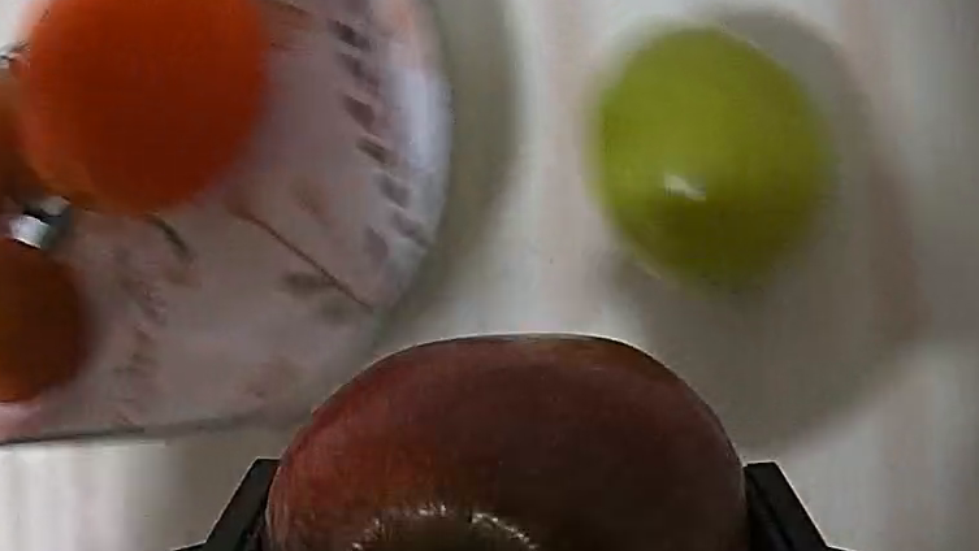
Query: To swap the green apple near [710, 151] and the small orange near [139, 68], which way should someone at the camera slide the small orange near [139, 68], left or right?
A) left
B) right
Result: B
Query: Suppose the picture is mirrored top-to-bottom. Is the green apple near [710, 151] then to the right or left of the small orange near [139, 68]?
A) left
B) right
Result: B
